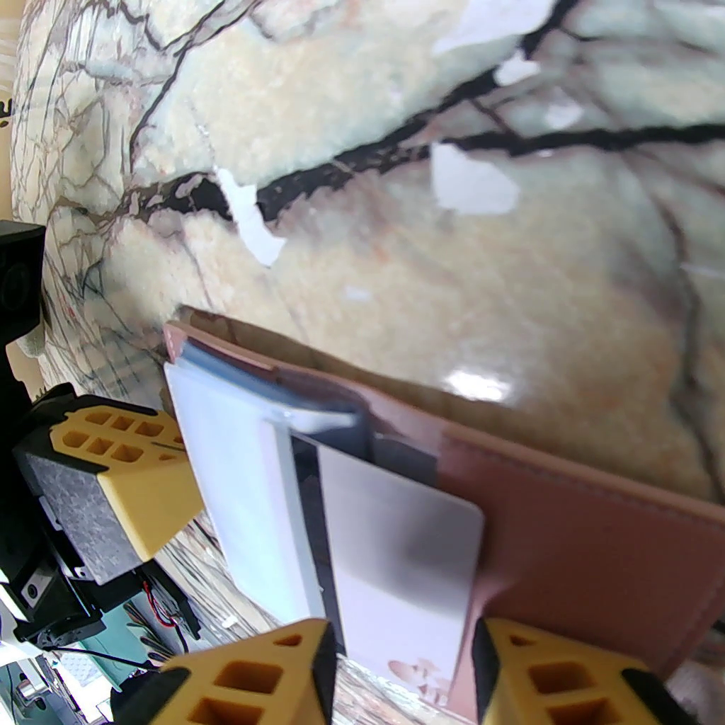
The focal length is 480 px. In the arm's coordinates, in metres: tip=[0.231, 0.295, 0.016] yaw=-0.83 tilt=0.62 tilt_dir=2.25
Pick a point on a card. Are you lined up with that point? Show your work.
Card: at (404, 538)
Spot straight below the gripper: (430, 590)
Error right in the image: about -0.006 m
Error up in the image: about 0.012 m
Image right, in the arm's axes = (cos(yaw), sin(yaw)) = (cos(-0.83), sin(-0.83)) = (0.675, -0.738)
Image up, in the arm's axes = (-sin(yaw), cos(yaw)) = (0.738, 0.675)
Move = error right * image right + error up * image up = -0.006 * (0.675, -0.738) + 0.012 * (0.738, 0.675) = (0.005, 0.013) m
New position = tip + move = (0.231, 0.295) + (0.005, 0.013) = (0.236, 0.308) m
Distance to move = sqrt(0.005^2 + 0.013^2) = 0.014 m
Lined up (within 0.02 m)? 0.014 < 0.02, so yes
